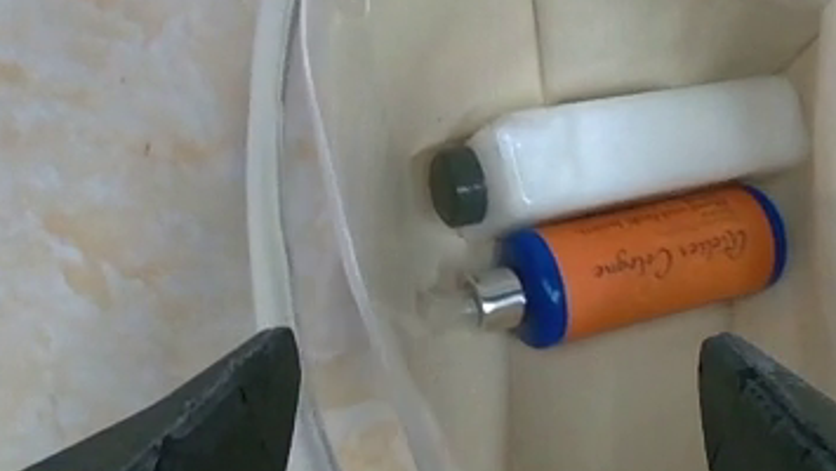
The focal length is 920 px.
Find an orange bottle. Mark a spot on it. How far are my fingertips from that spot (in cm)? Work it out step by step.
Where the fingertips would meet: pixel (500, 358), depth ≈ 14.9 cm
Orange bottle: pixel (573, 279), depth ≈ 40.7 cm
Forward = object depth - fingertip depth = 40.7 - 14.9 = 25.8 cm
Right of the fingertips ≈ 3.4 cm
Down from the fingertips ≈ -0.2 cm
Straight-line distance = sqrt(forward^2 + right^2 + down^2) = sqrt(25.8^2 + 3.4^2 + (-0.2)^2) = 26.0 cm
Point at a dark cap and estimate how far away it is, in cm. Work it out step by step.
Location: (460, 189)
Edges: (458, 147), (458, 227)
Span in the image = 227 - 147 = 80 px
True span ≈ 3.5 cm
Depth = focal length * true span / span in the image = 920 * 3.5 / 80 = 40.2 cm
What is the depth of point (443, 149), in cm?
41.0
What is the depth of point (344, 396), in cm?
42.8
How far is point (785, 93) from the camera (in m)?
0.41
